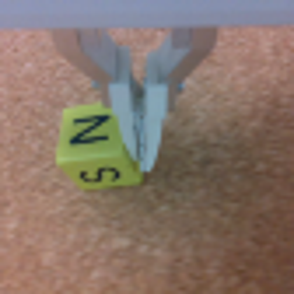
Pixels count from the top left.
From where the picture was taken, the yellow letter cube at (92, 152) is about 10 inches away.
